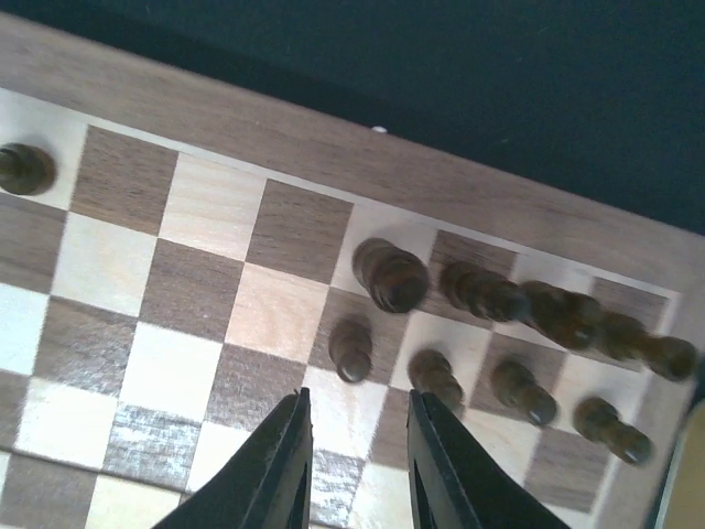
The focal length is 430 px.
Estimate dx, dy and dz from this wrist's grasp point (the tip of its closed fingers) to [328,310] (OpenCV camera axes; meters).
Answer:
(-0.010, -0.018, 0.057)

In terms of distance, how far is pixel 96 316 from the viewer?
0.486 feet

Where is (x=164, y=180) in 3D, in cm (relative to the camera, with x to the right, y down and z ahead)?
(-6.2, -2.9, 14.5)

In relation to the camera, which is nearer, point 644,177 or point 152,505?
point 152,505

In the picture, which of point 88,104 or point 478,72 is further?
point 478,72

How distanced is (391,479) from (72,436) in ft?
0.383

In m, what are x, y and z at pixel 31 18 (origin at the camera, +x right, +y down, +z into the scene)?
(-0.117, -0.092, 0.158)

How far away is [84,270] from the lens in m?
0.146

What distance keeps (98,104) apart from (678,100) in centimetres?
22.0

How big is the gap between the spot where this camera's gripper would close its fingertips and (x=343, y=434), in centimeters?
6.9

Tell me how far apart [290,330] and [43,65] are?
0.388 feet

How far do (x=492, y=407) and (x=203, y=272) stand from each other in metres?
0.116

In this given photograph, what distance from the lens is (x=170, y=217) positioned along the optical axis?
146 millimetres

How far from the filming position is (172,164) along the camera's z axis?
144mm

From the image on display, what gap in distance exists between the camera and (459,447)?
6.6cm

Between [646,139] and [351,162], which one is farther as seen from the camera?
[646,139]

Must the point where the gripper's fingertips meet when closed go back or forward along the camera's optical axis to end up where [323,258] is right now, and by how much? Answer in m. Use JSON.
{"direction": "forward", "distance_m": 0.055}

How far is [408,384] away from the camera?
0.157 metres

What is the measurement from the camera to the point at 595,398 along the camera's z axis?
0.528 ft

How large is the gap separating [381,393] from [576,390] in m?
0.074

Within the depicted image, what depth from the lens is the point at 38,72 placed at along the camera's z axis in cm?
13.8

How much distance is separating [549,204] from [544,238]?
0.040 feet

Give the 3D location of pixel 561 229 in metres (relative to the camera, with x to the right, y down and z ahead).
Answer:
(0.076, -0.013, 0.153)

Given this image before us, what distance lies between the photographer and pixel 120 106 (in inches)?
5.55

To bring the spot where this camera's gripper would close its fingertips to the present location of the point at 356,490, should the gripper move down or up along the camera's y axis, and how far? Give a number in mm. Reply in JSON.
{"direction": "down", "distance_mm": 51}
